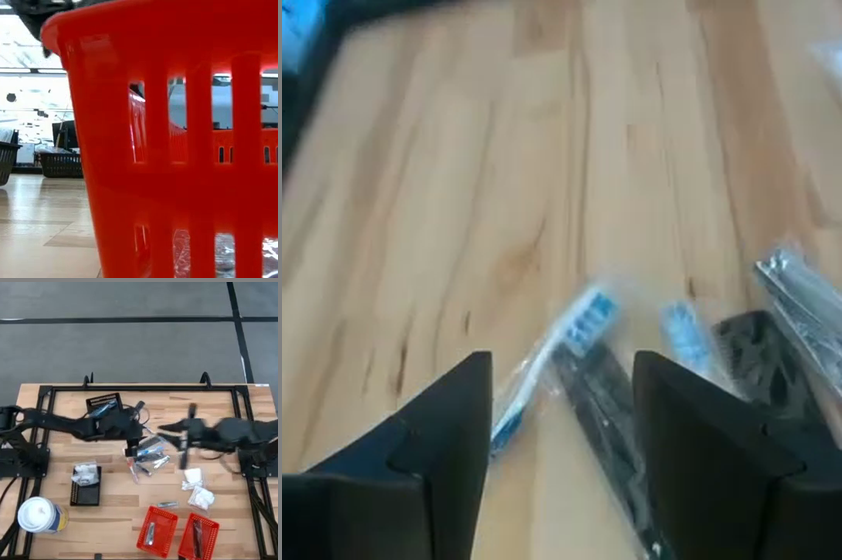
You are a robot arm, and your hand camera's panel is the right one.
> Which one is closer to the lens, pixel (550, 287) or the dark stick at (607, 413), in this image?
dark stick at (607, 413)
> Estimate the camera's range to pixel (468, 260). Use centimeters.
29.4
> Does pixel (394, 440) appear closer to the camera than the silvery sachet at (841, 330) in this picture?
yes
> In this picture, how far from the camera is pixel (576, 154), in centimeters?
31.5
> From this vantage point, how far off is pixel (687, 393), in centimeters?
8.5
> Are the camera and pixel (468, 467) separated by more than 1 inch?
yes
